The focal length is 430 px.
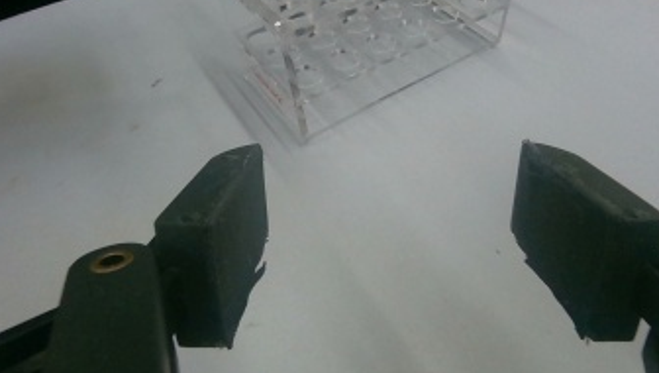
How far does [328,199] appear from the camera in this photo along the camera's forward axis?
21.6 centimetres

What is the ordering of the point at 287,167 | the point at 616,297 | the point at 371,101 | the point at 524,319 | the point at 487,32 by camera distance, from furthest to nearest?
the point at 487,32 > the point at 371,101 > the point at 287,167 > the point at 524,319 > the point at 616,297

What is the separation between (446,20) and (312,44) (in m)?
0.099

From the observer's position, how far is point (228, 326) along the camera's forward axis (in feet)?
0.256

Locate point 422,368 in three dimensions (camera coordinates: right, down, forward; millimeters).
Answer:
(36, 70, 163)

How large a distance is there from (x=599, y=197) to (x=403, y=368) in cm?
11.5

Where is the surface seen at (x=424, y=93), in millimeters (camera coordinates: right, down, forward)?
(58, -57, 257)

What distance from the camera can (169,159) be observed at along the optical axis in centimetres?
24.2

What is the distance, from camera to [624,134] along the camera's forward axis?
0.728ft

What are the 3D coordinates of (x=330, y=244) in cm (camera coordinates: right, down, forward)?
(0.1, 2.7, 20.0)

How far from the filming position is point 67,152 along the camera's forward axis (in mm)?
253

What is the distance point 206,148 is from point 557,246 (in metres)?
0.201

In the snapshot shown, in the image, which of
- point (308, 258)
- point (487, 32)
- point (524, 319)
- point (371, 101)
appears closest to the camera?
point (524, 319)

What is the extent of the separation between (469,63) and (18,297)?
0.272m

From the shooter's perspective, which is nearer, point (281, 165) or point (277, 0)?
point (277, 0)

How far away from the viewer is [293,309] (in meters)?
0.183

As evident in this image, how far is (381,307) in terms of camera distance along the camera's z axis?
0.587 ft

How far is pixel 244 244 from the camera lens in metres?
0.088

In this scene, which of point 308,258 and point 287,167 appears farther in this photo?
point 287,167

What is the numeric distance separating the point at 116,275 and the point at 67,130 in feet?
0.776

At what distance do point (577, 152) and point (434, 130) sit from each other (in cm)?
7.7

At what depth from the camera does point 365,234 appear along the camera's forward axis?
20.1 cm
